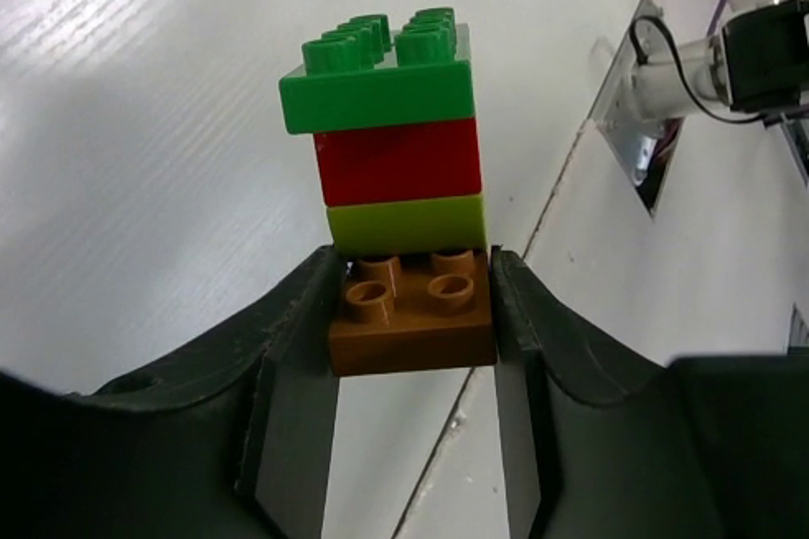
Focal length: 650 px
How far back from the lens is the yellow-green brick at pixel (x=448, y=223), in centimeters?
13.1 centimeters

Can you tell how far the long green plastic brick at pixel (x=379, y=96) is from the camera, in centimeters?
10.8 centimeters

